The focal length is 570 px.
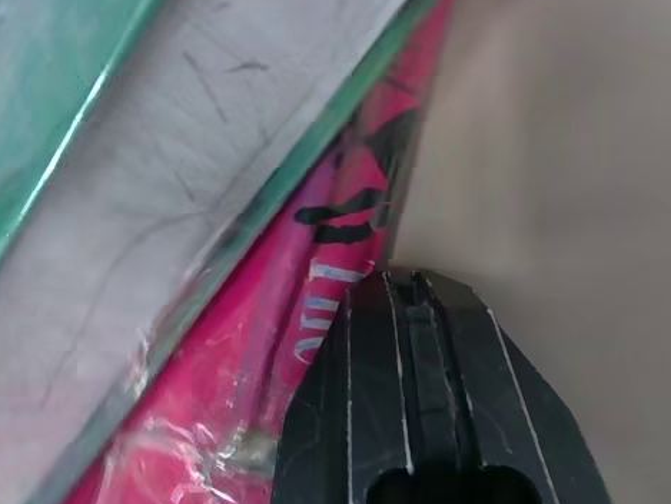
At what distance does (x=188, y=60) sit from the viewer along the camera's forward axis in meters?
0.07

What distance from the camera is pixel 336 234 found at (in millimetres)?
84

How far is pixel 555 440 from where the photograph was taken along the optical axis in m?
0.06

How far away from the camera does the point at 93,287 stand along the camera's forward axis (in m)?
0.08

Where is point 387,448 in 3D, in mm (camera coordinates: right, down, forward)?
(5, 21, 59)

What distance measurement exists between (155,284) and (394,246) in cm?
3.9

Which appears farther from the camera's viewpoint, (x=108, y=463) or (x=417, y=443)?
(x=108, y=463)

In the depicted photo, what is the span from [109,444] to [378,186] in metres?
0.06

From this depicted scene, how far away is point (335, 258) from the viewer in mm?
84

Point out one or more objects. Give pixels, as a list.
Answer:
- teal cover (25, 65)

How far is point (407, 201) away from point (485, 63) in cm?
2.5

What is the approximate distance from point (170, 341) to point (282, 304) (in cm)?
1.9

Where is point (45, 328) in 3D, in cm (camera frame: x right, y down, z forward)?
(-4.3, 1.1, 8.3)

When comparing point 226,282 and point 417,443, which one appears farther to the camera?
point 226,282

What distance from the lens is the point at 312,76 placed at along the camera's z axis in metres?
0.07

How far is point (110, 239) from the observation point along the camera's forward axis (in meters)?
0.08

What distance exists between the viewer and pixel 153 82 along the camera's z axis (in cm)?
6.9

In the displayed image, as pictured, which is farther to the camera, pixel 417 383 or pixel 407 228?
pixel 407 228
